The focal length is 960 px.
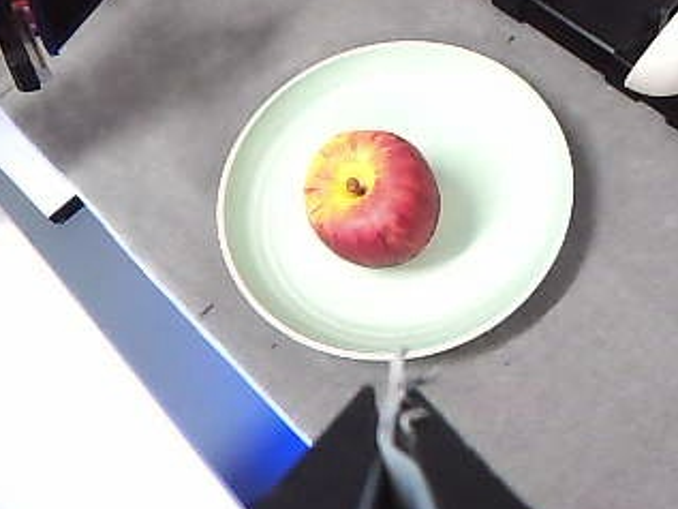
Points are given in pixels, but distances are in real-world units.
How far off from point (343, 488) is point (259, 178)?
472mm

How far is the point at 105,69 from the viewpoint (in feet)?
2.087

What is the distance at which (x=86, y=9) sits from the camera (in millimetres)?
511

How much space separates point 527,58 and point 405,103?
80 mm

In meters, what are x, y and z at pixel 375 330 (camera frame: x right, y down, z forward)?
(0.019, 0.041, 0.515)

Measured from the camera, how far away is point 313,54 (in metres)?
0.611

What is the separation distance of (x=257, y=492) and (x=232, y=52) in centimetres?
28.1

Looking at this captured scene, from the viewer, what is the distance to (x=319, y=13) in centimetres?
62.4

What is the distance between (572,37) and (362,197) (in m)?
0.177

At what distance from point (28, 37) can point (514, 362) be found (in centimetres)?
29.6

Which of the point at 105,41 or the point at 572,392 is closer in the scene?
the point at 572,392

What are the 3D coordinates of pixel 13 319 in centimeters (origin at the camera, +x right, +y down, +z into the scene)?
(-18.7, 3.7, 57.0)

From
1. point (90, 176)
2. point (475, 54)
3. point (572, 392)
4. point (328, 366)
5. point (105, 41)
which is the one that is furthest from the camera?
point (105, 41)

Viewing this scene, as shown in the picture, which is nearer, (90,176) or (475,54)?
(475,54)

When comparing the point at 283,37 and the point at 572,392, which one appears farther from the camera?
the point at 283,37

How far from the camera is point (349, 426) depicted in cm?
11.4

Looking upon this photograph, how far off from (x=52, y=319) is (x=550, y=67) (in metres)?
0.328

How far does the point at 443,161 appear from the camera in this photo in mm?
553

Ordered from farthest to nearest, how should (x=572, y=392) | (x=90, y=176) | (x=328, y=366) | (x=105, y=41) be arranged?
(x=105, y=41) > (x=90, y=176) > (x=328, y=366) > (x=572, y=392)

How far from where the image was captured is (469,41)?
59.1 centimetres

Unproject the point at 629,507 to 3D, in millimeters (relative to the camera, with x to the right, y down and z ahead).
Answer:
(139, 121, 460)

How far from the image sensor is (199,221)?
1.884 feet

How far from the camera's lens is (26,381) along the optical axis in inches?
21.72
